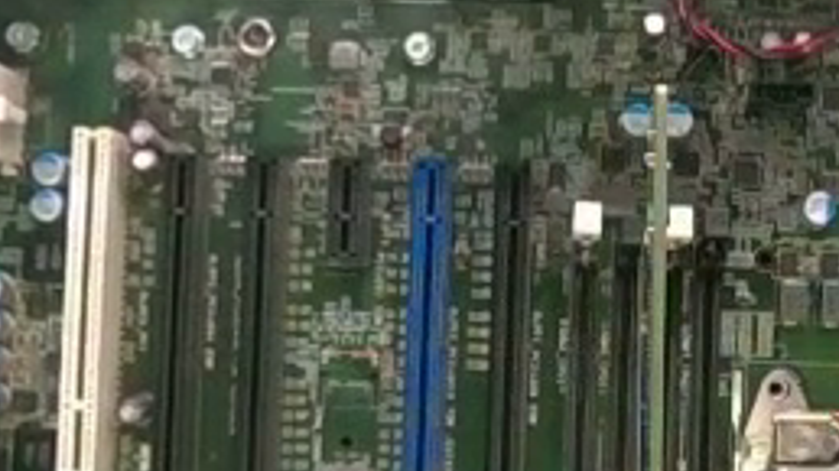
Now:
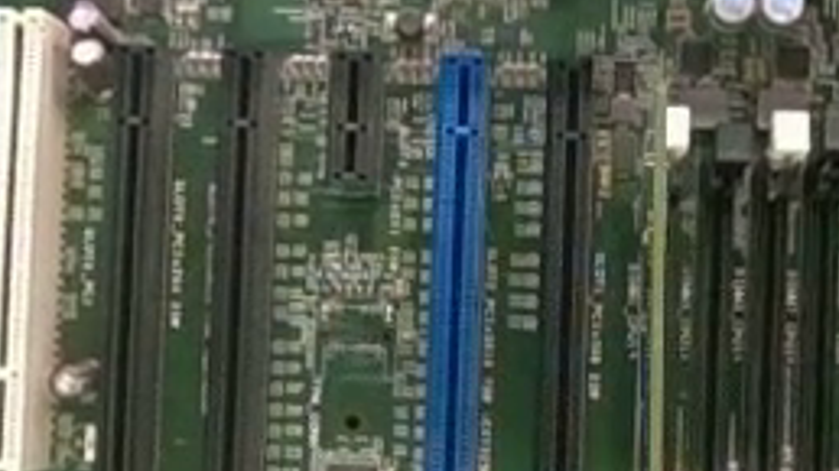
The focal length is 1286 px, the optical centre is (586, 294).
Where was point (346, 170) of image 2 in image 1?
[341, 249]
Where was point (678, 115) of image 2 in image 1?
[589, 209]
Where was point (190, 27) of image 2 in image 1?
[221, 136]
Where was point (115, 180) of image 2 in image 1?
[164, 256]
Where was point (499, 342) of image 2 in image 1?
[459, 380]
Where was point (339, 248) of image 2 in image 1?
[336, 307]
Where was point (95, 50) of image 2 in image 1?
[150, 158]
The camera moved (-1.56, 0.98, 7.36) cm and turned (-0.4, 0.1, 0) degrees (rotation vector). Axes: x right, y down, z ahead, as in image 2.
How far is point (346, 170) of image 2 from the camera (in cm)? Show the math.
In image 1: (341, 249)
Lens distortion: small
Corrected for the turn = (341, 249) rotated by (0.4, -0.1, 0) degrees = (339, 240)
Shift in y = 240 - 170 = 70 px
Pixels from centre = 240 - 294 = -54 px
Depth = (focal length * move down - pixels from centre * move ahead) / shift = (1286 * 0.98 - (-54) * 7.36) / 70 = (1260.28 - (-397.44)) / 70 = 1657.72 / 70 = 23.7 cm
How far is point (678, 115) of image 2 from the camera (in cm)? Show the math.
In image 1: (589, 209)
Lens distortion: small
Corrected for the turn = (589, 209) rotated by (0.4, -0.1, 0) degrees = (587, 200)
Shift in x = 587 - 678 = -91 px
Pixels from centre = 587 - 586 = 1 px
Depth = (focal length * move right - pixels from centre * move ahead) / shift = (1286 * (-1.56) - 1 * 7.36) / (-91) = (-2006.16 - 7.36) / (-91) = -2013.52 / (-91) = 22.1 cm
